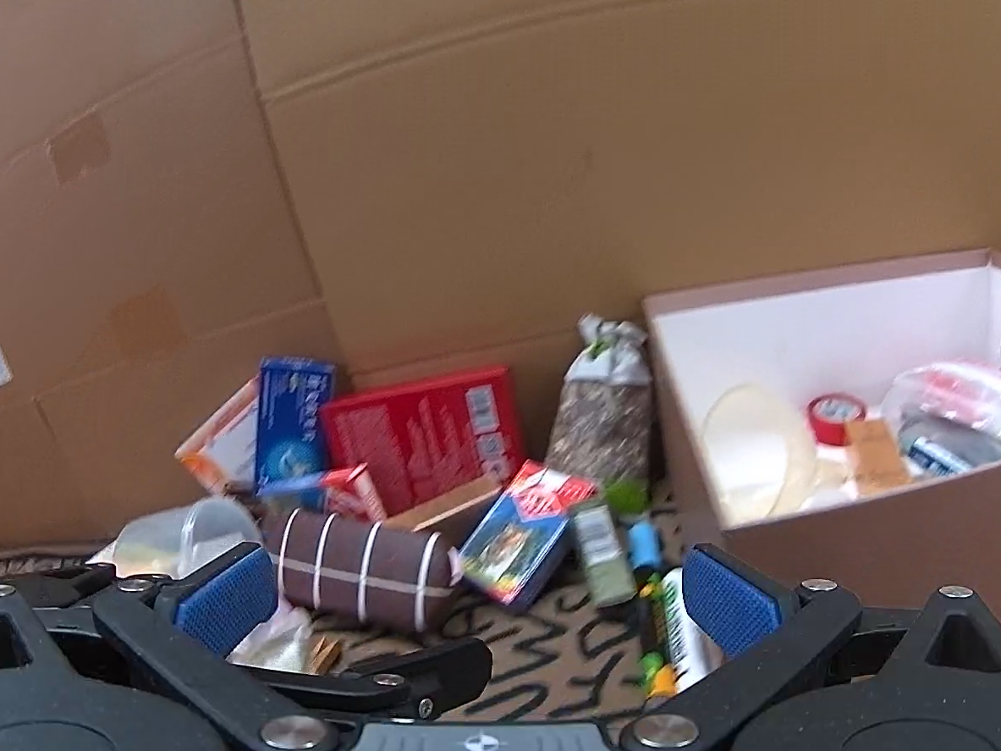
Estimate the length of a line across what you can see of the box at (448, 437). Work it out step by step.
True size ≈ 13.9 cm
Edge pixels: (336, 462), (518, 423)
Size in pixels = √((518 − 336)² + (462 − 423)²) = 186 px
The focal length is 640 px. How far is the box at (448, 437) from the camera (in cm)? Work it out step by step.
Depth = focal length × true size / size in pixels = 640 × 13.9 / 186 = 47.8 cm
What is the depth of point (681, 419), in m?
0.286
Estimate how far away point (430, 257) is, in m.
0.441
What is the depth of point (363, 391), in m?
0.480
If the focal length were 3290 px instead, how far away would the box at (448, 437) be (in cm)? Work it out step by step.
Depth = focal length × true size / size in pixels = 3290 × 13.9 / 186 = 245.9 cm
